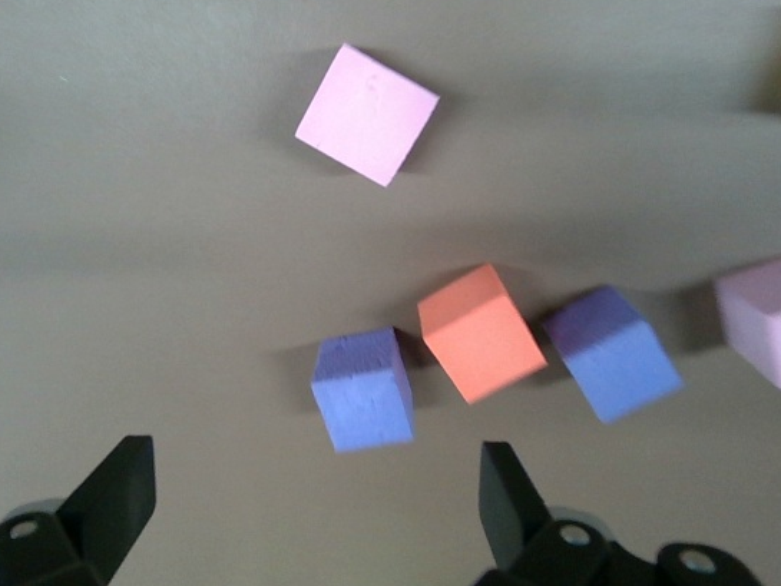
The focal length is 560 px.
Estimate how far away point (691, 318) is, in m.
0.423
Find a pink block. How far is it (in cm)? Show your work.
Pixel: (366, 118)
Opposite edges: (318, 89), (413, 142)
Span in pixels = √((413 - 318)² + (142 - 89)²) = 109 px
Physical span ≈ 6.3 cm
Depth = focal length · physical span / span in pixels = 560 · 6.3 / 109 = 32.4 cm
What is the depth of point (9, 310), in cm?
44.4
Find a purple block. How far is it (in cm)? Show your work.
Pixel: (363, 390)
Opposite edges: (351, 336), (371, 446)
Span in pixels = √((371 - 351)² + (446 - 336)²) = 112 px
Physical span ≈ 8.2 cm
Depth = focal length · physical span / span in pixels = 560 · 8.2 / 112 = 41.0 cm
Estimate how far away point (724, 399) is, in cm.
44.5
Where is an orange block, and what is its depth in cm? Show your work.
Pixel: (477, 333)
Opposite edges: (449, 286), (505, 384)
Span in pixels = √((505 - 449)² + (384 - 286)²) = 113 px
Physical span ≈ 8.0 cm
Depth = focal length · physical span / span in pixels = 560 · 8.0 / 113 = 39.6 cm
